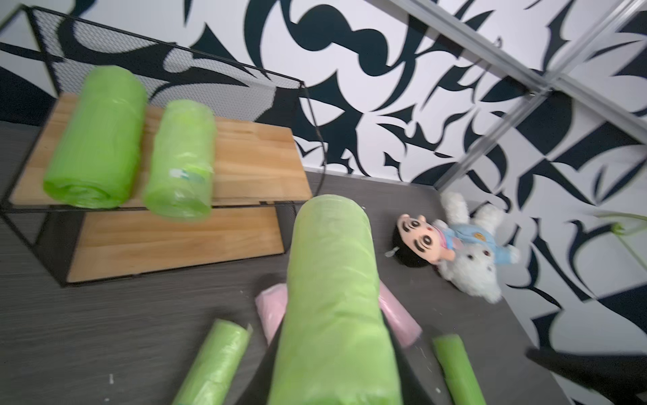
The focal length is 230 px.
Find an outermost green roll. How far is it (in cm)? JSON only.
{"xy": [180, 183], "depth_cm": 21.7}
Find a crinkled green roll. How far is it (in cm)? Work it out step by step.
Position in the image: (461, 381)
Edges: (444, 377), (471, 367)
Size in the image = sqrt((471 - 444)^2 + (377 - 367)^2) = 29 px
Real size ≈ 5.1 cm
Depth = focal length * real size / size in the image = 230 * 5.1 / 29 = 40.4 cm
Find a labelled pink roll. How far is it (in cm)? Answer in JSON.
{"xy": [273, 298], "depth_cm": 34.0}
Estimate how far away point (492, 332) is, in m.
0.547
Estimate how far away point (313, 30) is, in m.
0.423
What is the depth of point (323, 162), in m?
0.671
